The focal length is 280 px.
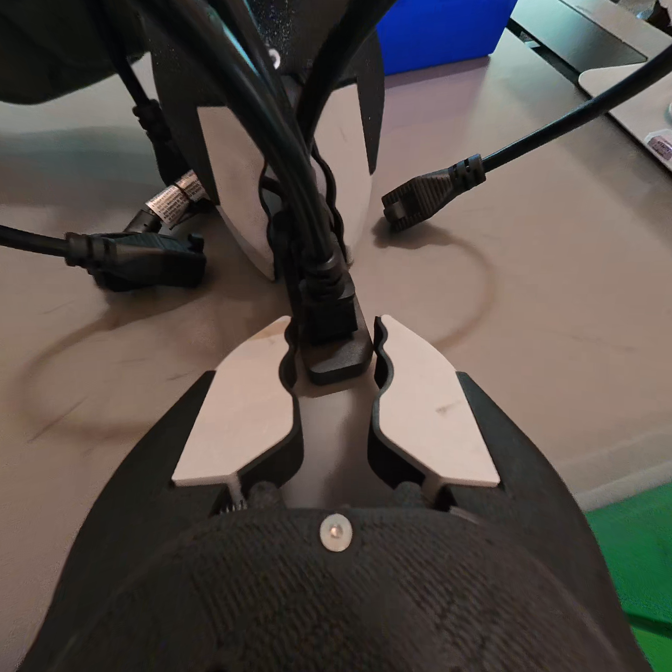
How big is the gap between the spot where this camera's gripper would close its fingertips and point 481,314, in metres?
0.10

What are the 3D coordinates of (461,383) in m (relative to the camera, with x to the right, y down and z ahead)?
(0.039, 0.015, 0.088)

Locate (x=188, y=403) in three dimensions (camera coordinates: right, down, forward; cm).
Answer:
(-4.2, 1.9, 8.1)

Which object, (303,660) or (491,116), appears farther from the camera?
(491,116)

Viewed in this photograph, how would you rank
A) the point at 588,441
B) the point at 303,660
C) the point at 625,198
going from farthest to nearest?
the point at 625,198
the point at 588,441
the point at 303,660

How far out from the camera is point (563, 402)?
6.30 inches

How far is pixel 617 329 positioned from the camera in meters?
0.18

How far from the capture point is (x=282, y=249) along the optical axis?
16.4cm

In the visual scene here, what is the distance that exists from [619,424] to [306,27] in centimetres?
24.6

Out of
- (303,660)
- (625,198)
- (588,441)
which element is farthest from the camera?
(625,198)

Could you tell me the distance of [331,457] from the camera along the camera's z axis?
148 millimetres

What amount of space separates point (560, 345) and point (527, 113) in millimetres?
251

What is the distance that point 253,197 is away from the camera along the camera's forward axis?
14.9 centimetres

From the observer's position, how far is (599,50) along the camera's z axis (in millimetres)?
328

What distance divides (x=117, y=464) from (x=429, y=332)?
0.19m

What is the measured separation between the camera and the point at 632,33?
1.131ft

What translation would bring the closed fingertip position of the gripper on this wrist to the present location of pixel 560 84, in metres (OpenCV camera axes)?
(0.238, -0.258, 0.154)

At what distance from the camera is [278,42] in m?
0.12

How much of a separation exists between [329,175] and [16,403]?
0.709 ft

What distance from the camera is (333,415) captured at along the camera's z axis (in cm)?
15.7

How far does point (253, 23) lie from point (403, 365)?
99 millimetres

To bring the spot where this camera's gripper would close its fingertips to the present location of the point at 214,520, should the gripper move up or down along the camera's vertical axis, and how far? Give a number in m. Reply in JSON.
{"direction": "down", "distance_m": 0.042}

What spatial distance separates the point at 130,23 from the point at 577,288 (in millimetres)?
317

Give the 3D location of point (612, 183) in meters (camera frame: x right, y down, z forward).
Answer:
(0.231, -0.128, 0.235)

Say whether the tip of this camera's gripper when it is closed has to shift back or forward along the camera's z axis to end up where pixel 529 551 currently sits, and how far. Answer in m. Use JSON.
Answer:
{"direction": "back", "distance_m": 0.093}

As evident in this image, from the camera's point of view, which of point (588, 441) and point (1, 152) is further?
point (1, 152)

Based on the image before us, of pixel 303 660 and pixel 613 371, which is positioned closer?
pixel 303 660
